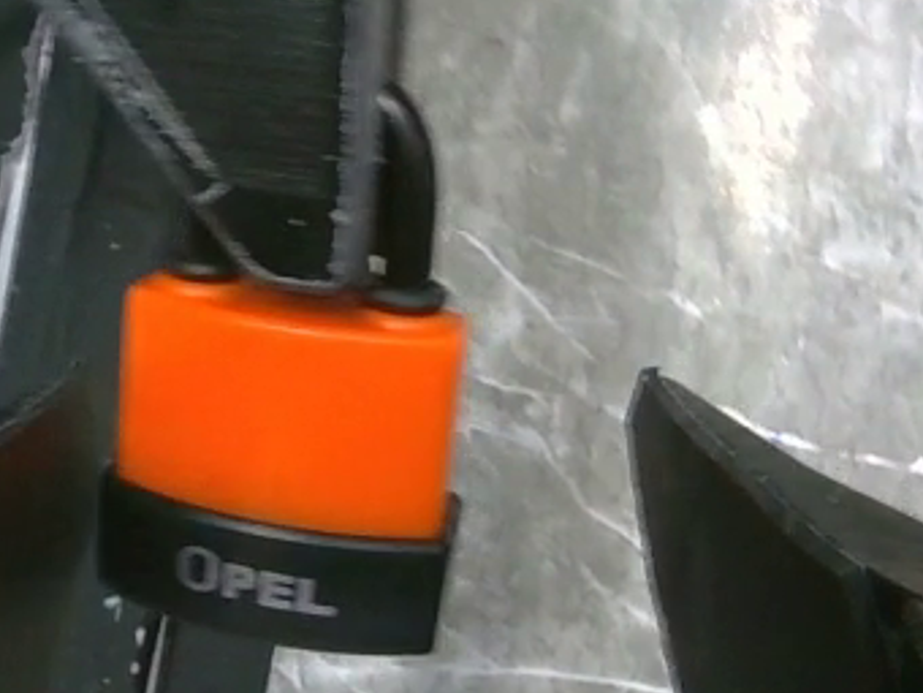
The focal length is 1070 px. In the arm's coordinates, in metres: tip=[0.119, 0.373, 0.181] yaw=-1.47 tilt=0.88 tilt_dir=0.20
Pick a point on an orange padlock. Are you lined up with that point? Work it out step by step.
Orange padlock: pixel (291, 441)
Going straight down, the gripper lands at: (361, 401)
Offset right in the image ≈ -0.002 m
Offset up in the image ≈ -0.001 m
Image right, in the arm's axes = (cos(yaw), sin(yaw)) = (cos(-1.47), sin(-1.47)) = (0.101, -0.995)
Image up, in the arm's axes = (-sin(yaw), cos(yaw)) = (0.995, 0.101)
Move = offset right × image right + offset up × image up = -0.002 × (0.101, -0.995) + (-0.001) × (0.995, 0.101) = (-0.001, 0.002) m
New position = tip + move = (0.119, 0.373) + (-0.001, 0.002) = (0.118, 0.375) m
Length of the move = √((-0.001)² + 0.002²) = 0.002 m
Lined up (within 0.02 m)? 0.002 < 0.02, so yes
